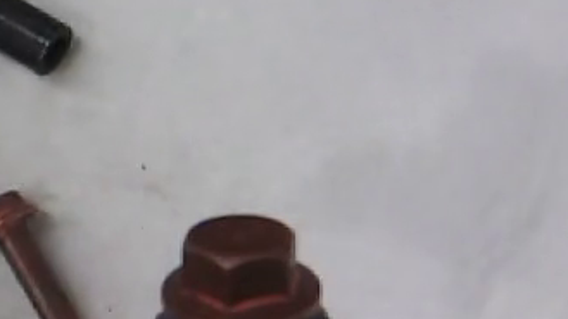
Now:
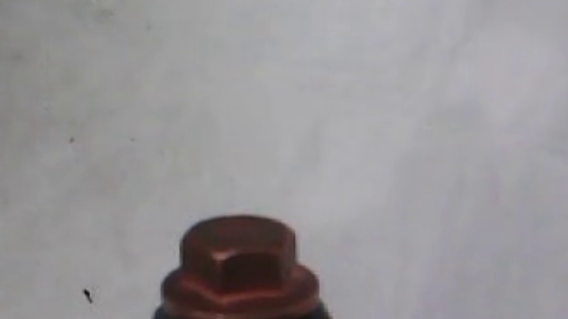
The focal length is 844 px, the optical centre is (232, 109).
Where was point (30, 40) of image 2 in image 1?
[76, 206]
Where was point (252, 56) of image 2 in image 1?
hidden
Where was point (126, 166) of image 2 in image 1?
out of view
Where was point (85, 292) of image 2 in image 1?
out of view
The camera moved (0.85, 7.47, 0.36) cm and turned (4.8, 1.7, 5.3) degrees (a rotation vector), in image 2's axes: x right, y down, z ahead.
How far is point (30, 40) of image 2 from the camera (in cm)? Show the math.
Same point in image 1: (76, 206)
Lens distortion: small
Without the rotation = (76, 206) rotated by (-4.8, -1.7, -5.3) degrees = (61, 295)
Disparity in y = 295 - 40 = 255 px
Pixels from centre = 295 - 109 = 186 px
Depth = (focal length * move down - pixels from centre * move ahead) / disparity = (844 * 7.47 - 186 * 0.36) / 255 = (6304.68 - 66.96) / 255 = 6237.72 / 255 = 24.5 cm
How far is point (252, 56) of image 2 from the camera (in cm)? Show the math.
Same point in image 1: hidden, so can't triangulate
Estimated depth ~ 24.1 cm
